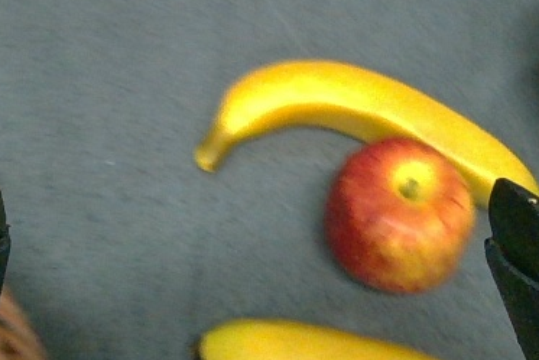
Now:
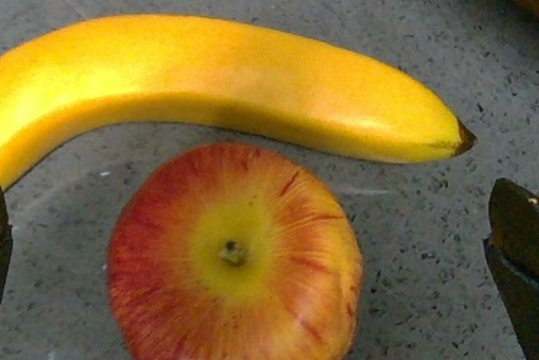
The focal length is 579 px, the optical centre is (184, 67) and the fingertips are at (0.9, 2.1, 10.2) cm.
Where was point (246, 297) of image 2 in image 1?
[417, 205]
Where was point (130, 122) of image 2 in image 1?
[334, 131]
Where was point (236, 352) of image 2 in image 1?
[409, 224]
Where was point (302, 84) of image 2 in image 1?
[453, 137]
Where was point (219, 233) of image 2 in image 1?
[408, 174]
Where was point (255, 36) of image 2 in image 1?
[432, 104]
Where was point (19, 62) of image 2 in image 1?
[292, 69]
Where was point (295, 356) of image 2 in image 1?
[438, 237]
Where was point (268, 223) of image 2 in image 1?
[434, 178]
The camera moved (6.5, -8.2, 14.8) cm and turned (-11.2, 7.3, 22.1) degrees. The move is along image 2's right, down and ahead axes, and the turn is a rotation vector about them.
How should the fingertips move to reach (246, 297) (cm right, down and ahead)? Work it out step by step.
Match in image 1: (417, 205)
Lens distortion: small
With the camera's turn undone = (417, 205) rotated by (11.2, -7.3, -22.1) degrees = (346, 11)
Disparity in y = 11 − 297 = -286 px
Pixels from centre = 11 − 67 = -56 px
Depth = (focal length × move down − pixels from centre × move ahead) ÷ disparity = (579 × (-8.2) − (-56) × 14.8) ÷ (-286) = (-4747.8 − (-828.8)) ÷ (-286) = -3919 ÷ (-286) = 13.7 cm
Right of the camera = (x − centre x) × depth ÷ focal length = (246 − 184) × 13.7 ÷ 579 = 1.5 cm
Down from the camera = (y − centre y) × depth ÷ focal length = (297 − 67) × 13.7 ÷ 579 = 5.4 cm
From the fingertips = (right, down, depth) − fingertips = (1.5, 5.4, 13.7) − (0.9, 2.1, 10.2) = (0.6, 3.3, 3.5) cm
Would the fingertips close on that exact spot? no
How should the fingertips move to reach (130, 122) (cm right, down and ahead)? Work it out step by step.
Match in image 1: (334, 131)
Lens distortion: small
With the camera's turn undone = (334, 131) rotated by (11.2, -7.3, -22.1) degrees = (251, -26)
Disparity in y = -26 − 122 = -148 px
Pixels from centre = -26 − 67 = -93 px
Depth = (focal length × move down − pixels from centre × move ahead) ÷ disparity = (579 × (-8.2) − (-93) × 14.8) ÷ (-148) = (-4747.8 − (-1376.4)) ÷ (-148) = -3371.4 ÷ (-148) = 22.8 cm
Right of the camera = (x − centre x) × depth ÷ focal length = (130 − 184) × 22.8 ÷ 579 = -2.1 cm
Down from the camera = (y − centre y) × depth ÷ focal length = (122 − 67) × 22.8 ÷ 579 = 2.2 cm
From the fingertips = (right, down, depth) − fingertips = (-2.1, 2.2, 22.8) − (0.9, 2.1, 10.2) = (-3.0, 0.1, 12.6) cm
Would the fingertips close on that exact spot? no
